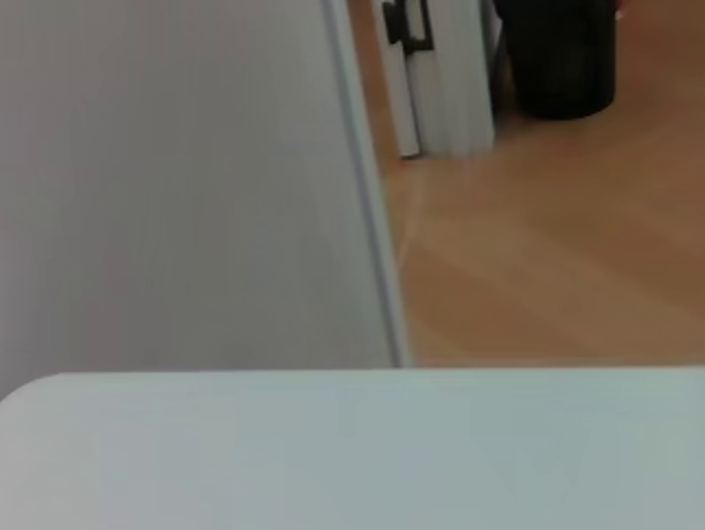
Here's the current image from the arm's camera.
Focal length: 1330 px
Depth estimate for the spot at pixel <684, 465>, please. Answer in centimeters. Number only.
53.8

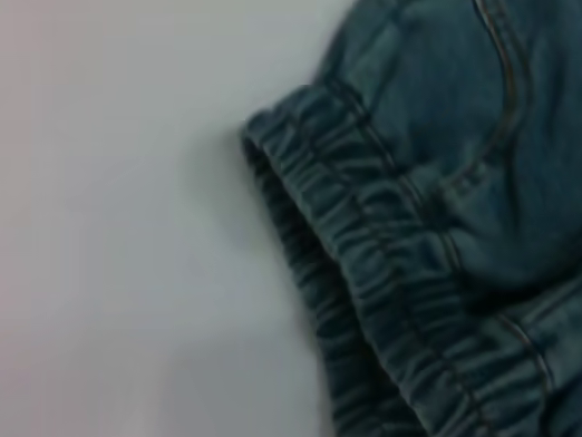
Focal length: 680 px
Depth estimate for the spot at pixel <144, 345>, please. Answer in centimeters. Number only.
26.2

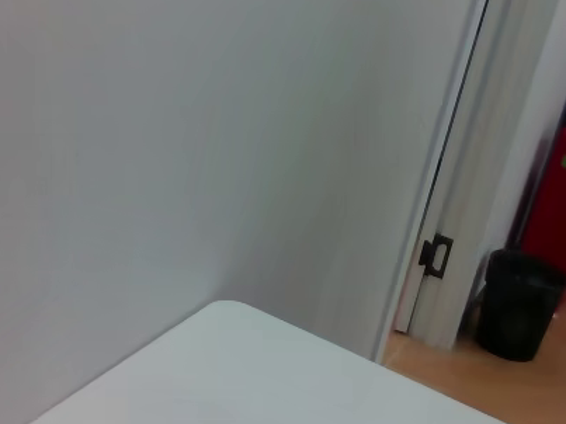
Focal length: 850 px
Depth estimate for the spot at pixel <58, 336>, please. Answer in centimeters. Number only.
61.3

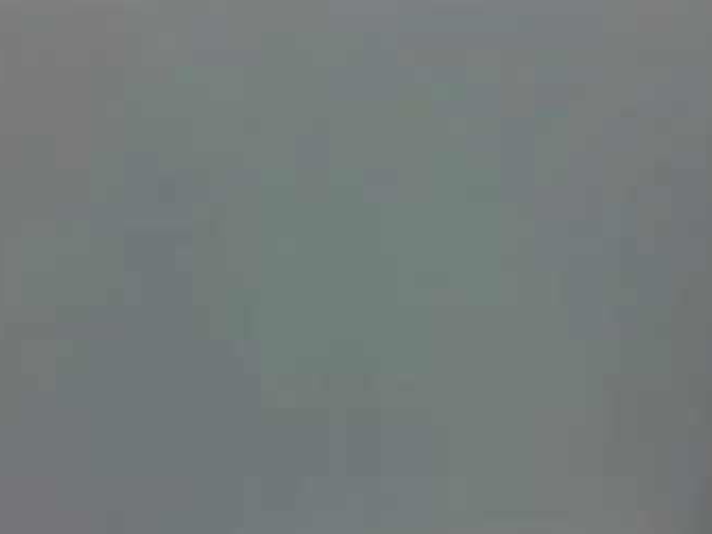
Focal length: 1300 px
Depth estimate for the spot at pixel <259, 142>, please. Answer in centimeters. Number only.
51.3

